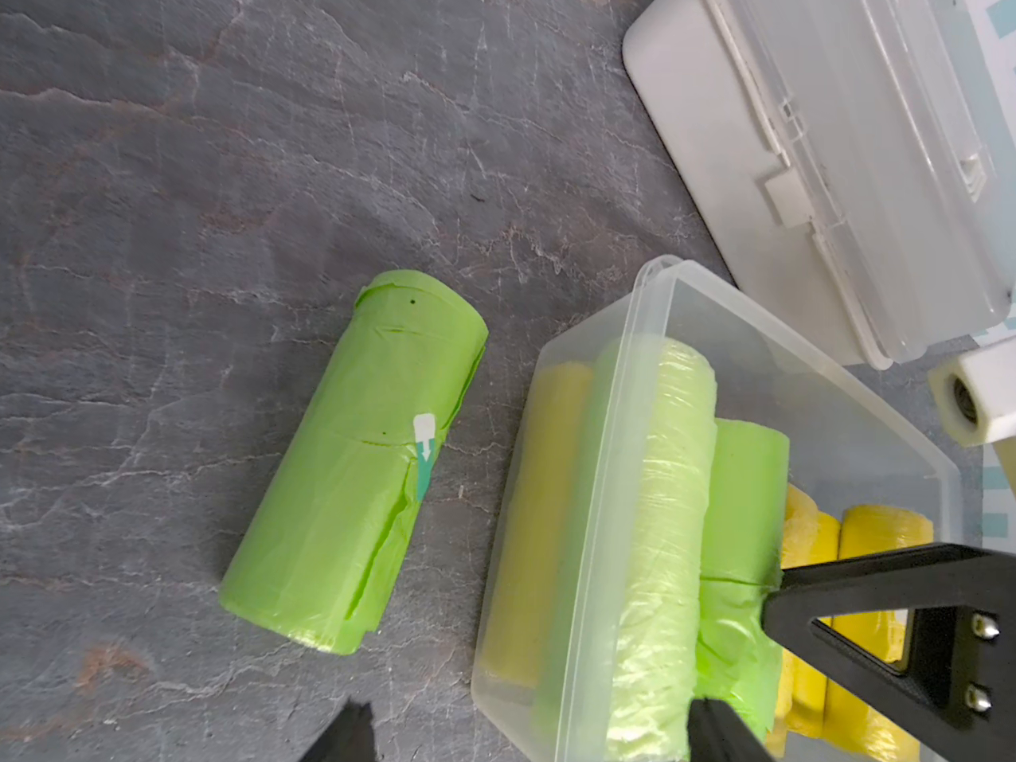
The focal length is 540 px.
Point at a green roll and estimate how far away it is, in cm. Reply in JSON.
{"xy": [308, 583], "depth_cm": 16.4}
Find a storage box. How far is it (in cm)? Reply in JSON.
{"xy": [813, 82], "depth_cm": 27.8}
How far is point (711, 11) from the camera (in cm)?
28.0
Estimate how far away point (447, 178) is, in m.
0.26
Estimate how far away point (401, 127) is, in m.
0.24
